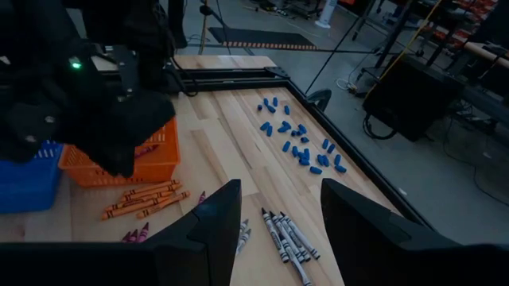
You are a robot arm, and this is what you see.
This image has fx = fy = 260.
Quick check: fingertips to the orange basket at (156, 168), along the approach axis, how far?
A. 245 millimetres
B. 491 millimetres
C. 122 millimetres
A

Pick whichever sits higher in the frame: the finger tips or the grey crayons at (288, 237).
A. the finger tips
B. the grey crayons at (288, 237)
A

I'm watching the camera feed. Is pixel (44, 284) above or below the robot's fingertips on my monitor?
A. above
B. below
B

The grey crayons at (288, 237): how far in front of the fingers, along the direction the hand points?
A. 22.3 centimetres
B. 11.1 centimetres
A

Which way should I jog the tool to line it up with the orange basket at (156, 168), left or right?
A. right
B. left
B

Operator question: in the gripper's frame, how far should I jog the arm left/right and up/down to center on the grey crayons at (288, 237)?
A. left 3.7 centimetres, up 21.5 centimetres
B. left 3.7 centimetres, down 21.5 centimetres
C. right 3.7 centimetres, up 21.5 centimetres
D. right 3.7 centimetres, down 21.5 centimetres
D

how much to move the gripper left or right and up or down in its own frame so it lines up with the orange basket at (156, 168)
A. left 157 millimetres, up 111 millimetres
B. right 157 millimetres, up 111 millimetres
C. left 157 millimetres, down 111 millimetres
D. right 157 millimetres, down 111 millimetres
C

